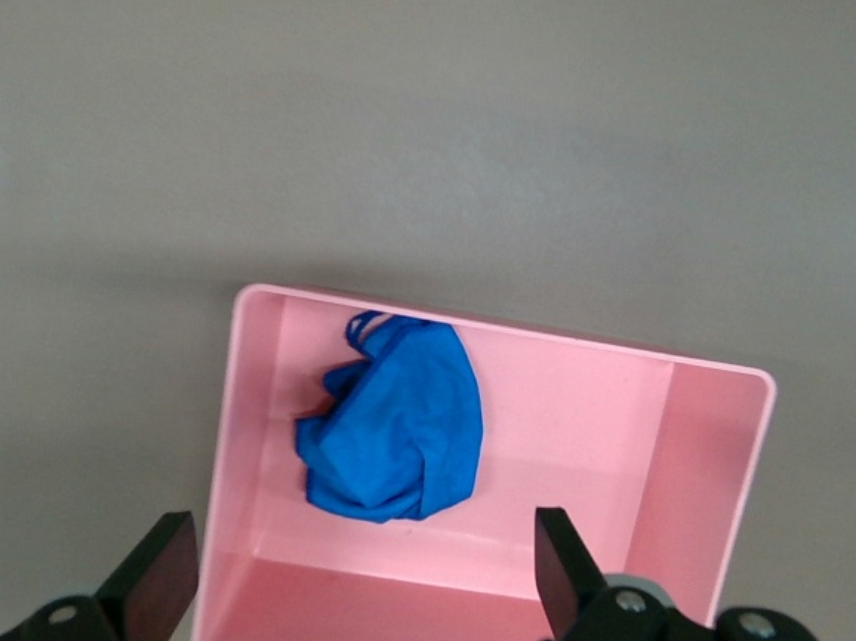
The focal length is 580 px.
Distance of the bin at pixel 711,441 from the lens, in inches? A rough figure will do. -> 15 in.
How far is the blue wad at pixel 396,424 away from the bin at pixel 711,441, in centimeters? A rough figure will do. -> 21 cm.
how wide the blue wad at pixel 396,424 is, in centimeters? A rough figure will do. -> 11 cm.
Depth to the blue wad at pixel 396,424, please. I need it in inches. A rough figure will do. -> 16 in.
